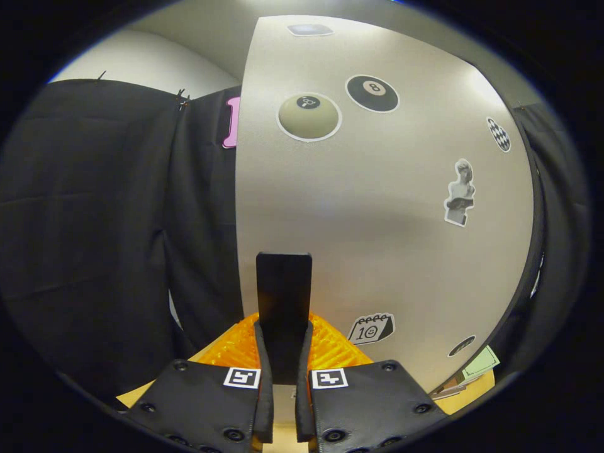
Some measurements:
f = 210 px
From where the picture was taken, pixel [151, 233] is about 74.9 centimetres away.
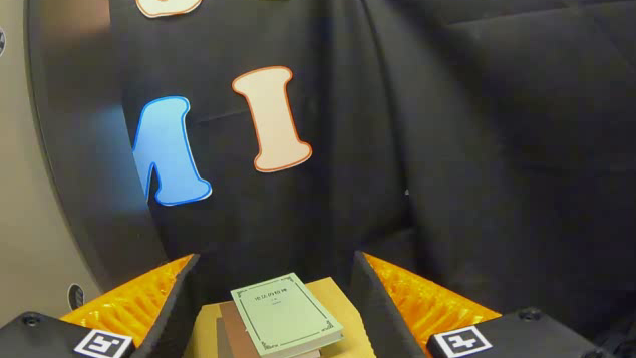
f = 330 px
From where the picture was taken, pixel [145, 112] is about 68.7 centimetres away.
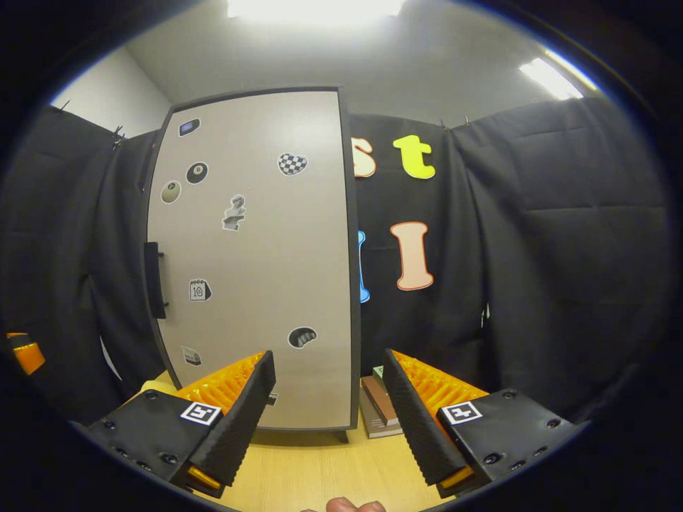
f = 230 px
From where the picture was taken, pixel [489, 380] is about 63.5 centimetres away.
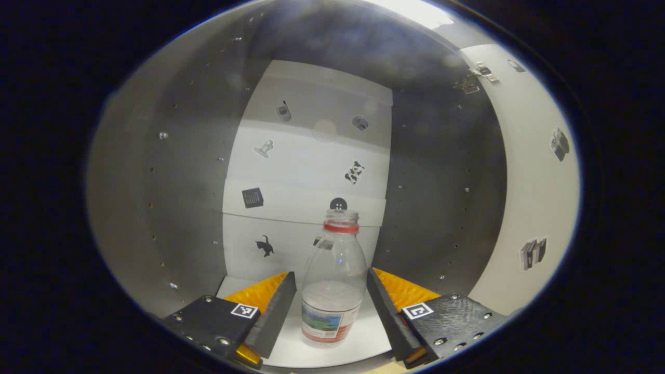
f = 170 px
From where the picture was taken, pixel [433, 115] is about 25.8 centimetres away.
